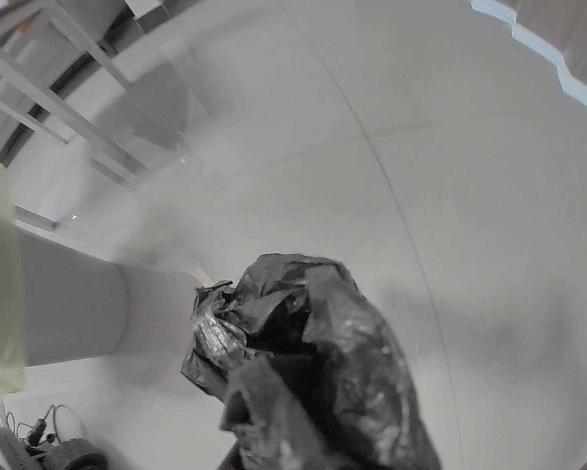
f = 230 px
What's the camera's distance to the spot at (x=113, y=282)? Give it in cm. 32.7 cm
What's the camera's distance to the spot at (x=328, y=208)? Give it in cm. 31.9 cm
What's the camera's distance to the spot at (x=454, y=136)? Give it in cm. 31.9 cm
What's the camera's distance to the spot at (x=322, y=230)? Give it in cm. 31.1 cm
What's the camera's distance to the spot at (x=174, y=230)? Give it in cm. 36.2 cm
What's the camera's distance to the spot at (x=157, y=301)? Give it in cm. 32.9 cm
